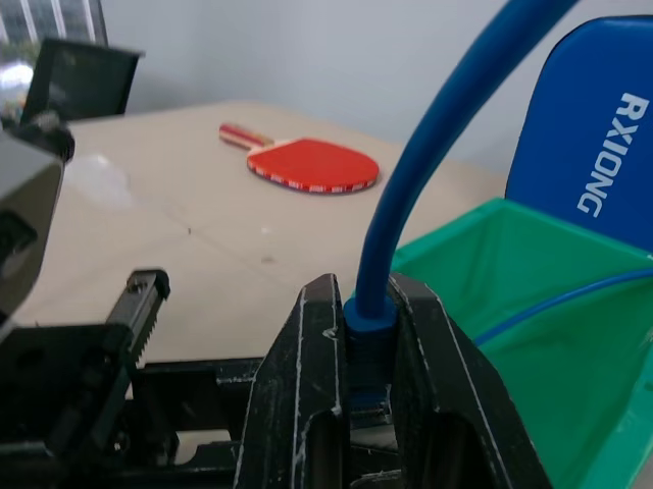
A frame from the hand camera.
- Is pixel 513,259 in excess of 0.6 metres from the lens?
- No.
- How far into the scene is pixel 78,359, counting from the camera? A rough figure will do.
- 0.11 metres.
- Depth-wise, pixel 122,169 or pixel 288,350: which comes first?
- Pixel 288,350.
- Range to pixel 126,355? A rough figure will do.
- 0.12 metres.
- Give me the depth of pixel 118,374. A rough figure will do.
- 0.11 metres.
